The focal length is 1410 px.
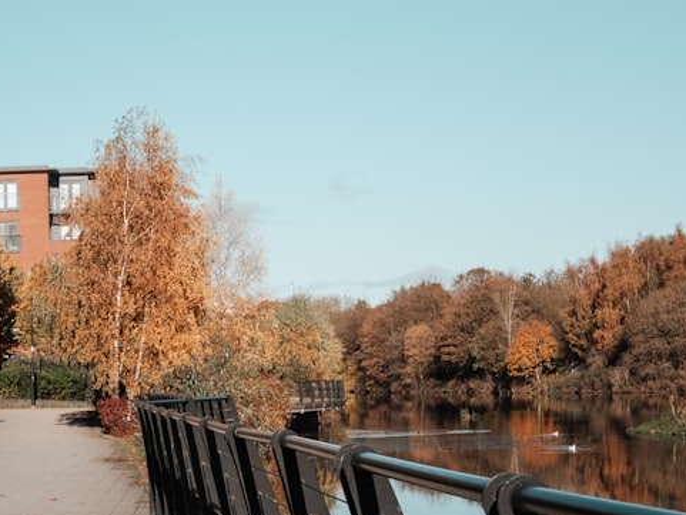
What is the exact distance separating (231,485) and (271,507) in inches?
30.4

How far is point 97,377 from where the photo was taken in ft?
129

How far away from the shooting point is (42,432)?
37.4 meters

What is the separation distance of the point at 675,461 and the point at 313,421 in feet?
84.5

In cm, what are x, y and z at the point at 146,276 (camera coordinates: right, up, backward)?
(-550, -52, -3909)

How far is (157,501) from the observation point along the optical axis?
12055mm

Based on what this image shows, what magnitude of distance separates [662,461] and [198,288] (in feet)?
43.7

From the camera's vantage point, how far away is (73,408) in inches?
2080

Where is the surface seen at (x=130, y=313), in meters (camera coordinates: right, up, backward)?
(-5.89, -1.54, -38.80)

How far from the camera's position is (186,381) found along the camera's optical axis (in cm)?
3719

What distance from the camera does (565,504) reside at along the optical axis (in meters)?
2.34

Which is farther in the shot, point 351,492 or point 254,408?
point 254,408

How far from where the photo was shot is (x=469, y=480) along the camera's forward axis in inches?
114

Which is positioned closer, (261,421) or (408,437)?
(261,421)

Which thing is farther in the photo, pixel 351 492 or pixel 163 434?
pixel 163 434

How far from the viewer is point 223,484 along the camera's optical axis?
6.64m

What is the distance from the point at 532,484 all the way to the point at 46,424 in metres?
40.5

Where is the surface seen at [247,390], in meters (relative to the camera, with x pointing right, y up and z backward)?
(-2.50, -3.46, -36.68)

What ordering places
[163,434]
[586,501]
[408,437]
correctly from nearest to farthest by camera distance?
[586,501]
[163,434]
[408,437]

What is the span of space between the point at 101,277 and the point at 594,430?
75.5ft

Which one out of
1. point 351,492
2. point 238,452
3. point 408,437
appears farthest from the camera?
point 408,437

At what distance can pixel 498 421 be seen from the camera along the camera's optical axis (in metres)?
64.9

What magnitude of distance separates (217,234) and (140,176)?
12.0 meters
